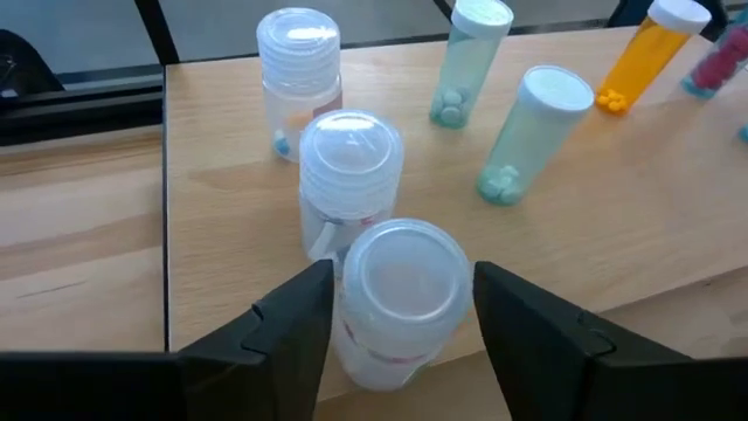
(1) Which way should the camera pan to push the round white cap seen at (554,91) further from the centre of the view, right or left?
Solution: left
(2) Counting objects from the left edge of the photo, would the round white cap seen at (554,91) be counted before the orange bottle seen at (676,19)?
Solution: yes
(3) A puck slides from the orange bottle seen at (676,19) horizontally toward the right border of the image. Will it go over the image's central vertical line?
Solution: no
